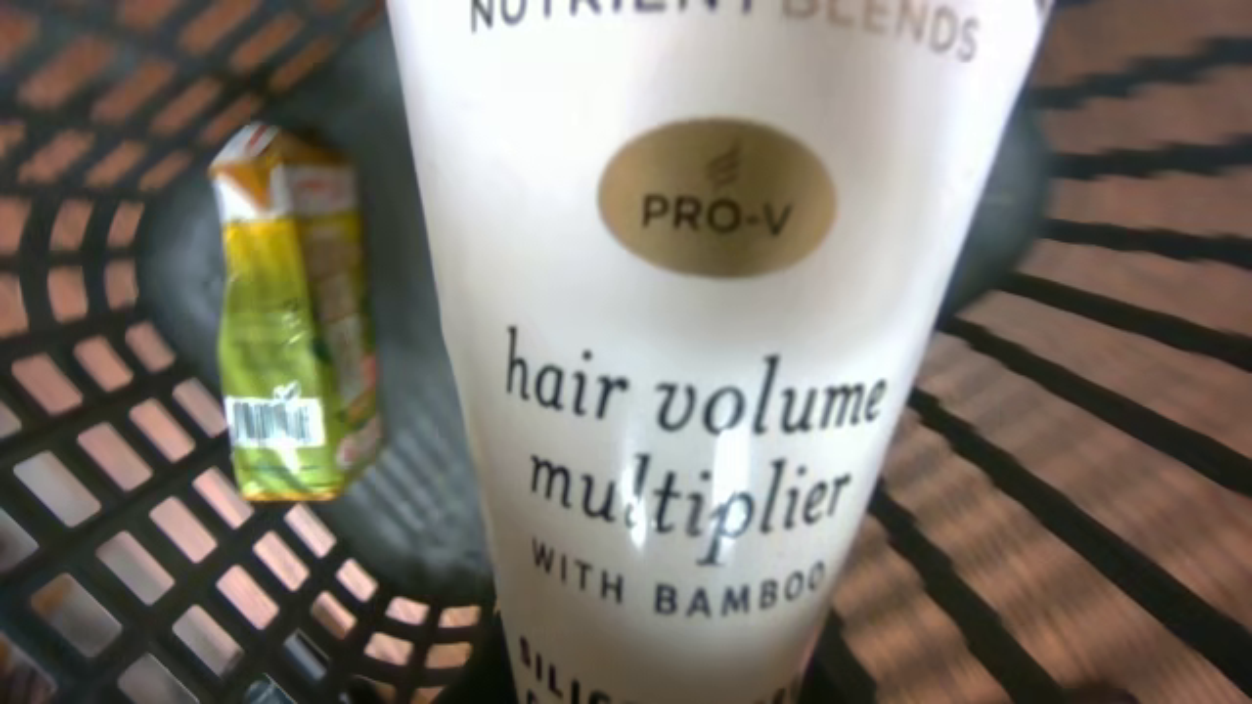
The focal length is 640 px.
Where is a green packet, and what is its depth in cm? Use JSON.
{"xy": [298, 360], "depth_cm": 23.5}
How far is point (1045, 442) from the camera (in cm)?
19.4
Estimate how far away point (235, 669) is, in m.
0.224
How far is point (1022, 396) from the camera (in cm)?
21.6
